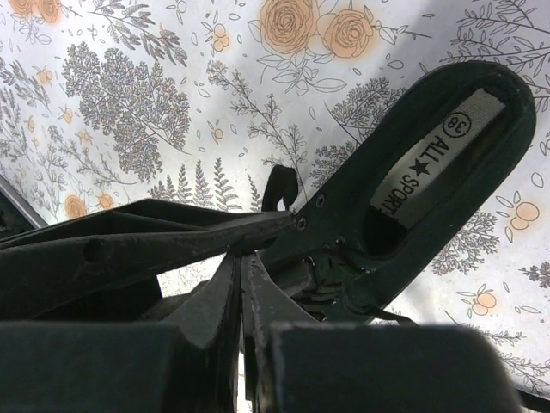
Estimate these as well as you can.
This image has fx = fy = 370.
checking depth order, the lacing at column 321, row 274 or pixel column 299, row 146 nearer the camera?
the lacing at column 321, row 274
whats closer to the camera pixel column 317, row 112 or pixel column 505, row 85
pixel column 505, row 85
Report the depth value at pixel column 528, row 140. (Unit: inches)
6.9 inches
Is pixel column 120, row 51 nearer than 24 inches to the camera or not?
yes
